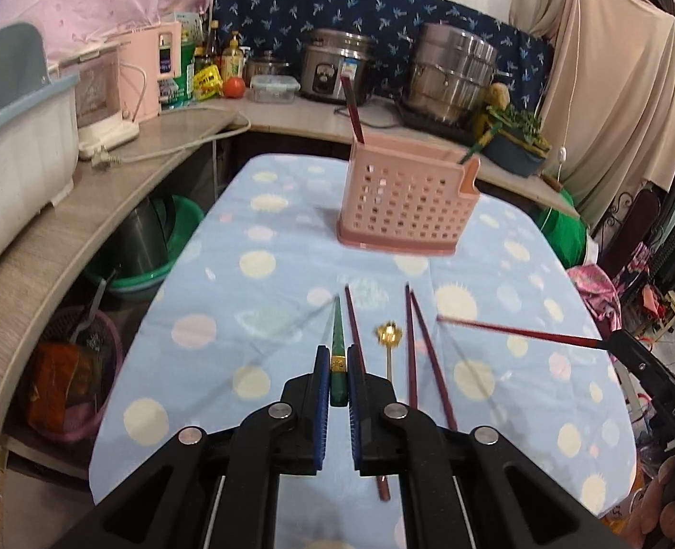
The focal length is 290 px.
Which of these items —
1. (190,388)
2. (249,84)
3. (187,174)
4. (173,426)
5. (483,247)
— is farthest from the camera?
(249,84)

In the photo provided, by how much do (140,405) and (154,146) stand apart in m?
0.44

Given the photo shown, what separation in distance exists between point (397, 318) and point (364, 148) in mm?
196

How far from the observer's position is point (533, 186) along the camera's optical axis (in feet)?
2.41

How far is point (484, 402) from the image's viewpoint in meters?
0.26

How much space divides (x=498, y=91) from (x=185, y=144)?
0.99 metres

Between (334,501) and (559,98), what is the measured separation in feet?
4.62

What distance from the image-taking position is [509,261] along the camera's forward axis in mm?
448

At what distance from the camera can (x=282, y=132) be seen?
2.064 ft

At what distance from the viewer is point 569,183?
3.494 feet

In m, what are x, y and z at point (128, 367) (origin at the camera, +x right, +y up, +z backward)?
(-0.206, -0.090, -0.225)

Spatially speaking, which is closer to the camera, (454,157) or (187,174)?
(454,157)

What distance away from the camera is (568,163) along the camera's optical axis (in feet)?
3.23

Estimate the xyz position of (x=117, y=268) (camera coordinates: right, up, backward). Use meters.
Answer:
(-0.427, 0.013, -0.453)

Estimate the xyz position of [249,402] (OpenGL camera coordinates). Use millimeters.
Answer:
(-77, -112, -232)

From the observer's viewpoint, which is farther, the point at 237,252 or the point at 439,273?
the point at 439,273

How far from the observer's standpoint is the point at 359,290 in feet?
1.14

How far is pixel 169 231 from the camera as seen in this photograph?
2.128 feet

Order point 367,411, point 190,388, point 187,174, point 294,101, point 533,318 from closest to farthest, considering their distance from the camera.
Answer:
point 367,411 → point 190,388 → point 533,318 → point 187,174 → point 294,101

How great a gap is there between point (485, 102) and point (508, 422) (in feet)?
3.33

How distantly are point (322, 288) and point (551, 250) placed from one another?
0.53m

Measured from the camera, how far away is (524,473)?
44 millimetres

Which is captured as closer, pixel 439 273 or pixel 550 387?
pixel 550 387
